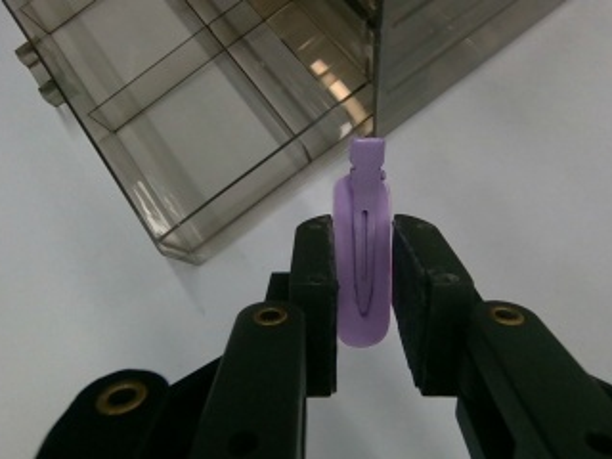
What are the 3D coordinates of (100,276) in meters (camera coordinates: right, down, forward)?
(-0.088, 0.020, 0.184)

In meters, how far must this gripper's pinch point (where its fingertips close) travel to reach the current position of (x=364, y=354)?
0.064

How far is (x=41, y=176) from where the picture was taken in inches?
7.89

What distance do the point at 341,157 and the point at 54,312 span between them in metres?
0.139

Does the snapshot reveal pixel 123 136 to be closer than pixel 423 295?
No

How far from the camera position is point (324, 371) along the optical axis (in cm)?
7.8

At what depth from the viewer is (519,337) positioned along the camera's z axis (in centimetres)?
6.4

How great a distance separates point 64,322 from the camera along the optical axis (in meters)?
0.181

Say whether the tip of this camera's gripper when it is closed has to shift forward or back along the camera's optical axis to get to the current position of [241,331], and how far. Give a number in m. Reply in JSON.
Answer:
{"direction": "back", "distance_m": 0.043}

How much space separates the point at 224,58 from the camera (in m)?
0.199

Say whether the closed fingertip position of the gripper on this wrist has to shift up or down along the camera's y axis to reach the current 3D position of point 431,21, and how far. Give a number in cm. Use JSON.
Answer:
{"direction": "up", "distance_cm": 7.0}

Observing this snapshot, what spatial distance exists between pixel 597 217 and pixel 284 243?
126mm

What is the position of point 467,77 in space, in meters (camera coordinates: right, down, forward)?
(0.072, -0.067, 0.180)

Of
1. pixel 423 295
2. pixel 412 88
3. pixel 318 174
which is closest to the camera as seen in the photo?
pixel 423 295

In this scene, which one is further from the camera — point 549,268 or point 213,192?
point 213,192

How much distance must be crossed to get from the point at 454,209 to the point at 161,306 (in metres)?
0.127

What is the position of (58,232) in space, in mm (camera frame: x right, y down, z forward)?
(-111, 1, 192)

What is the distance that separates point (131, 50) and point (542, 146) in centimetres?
19.7

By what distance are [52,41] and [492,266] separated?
0.777ft

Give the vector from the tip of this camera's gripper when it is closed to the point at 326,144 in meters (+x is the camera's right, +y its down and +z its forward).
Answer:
(-0.007, -0.042, 0.061)

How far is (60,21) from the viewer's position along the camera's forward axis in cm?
22.0

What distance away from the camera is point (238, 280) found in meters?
0.174

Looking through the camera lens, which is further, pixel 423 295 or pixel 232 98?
pixel 232 98

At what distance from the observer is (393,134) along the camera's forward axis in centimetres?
17.9

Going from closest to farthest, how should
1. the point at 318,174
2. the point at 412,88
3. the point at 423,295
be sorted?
the point at 423,295 < the point at 412,88 < the point at 318,174

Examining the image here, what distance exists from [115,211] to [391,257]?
5.56 inches

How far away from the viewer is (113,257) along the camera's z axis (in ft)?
0.607
